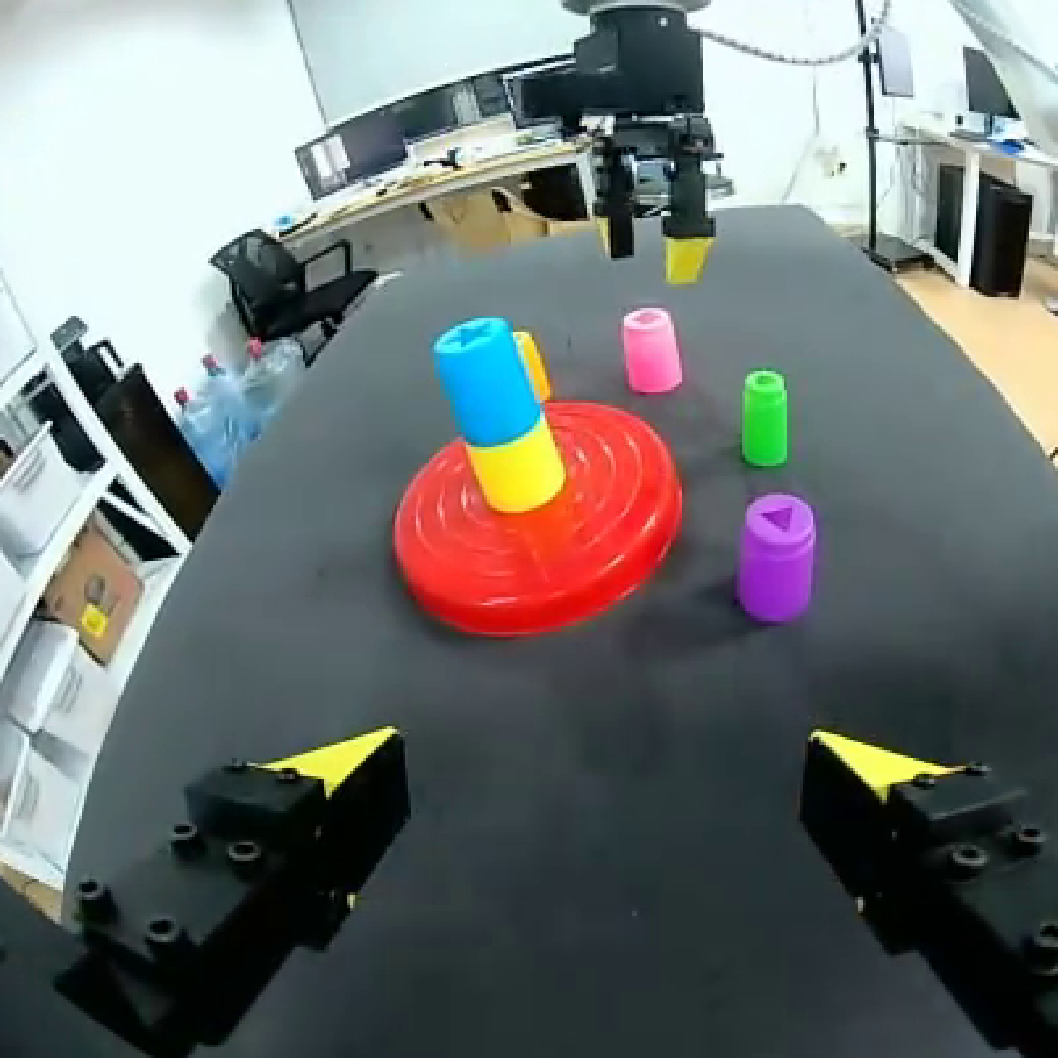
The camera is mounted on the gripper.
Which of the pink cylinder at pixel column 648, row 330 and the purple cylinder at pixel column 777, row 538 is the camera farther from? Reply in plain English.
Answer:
Farther: the pink cylinder
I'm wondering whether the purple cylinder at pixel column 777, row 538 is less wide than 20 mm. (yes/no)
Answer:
no
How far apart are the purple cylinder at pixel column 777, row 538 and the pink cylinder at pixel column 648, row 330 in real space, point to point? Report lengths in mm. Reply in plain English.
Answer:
Somewhere around 213 mm.
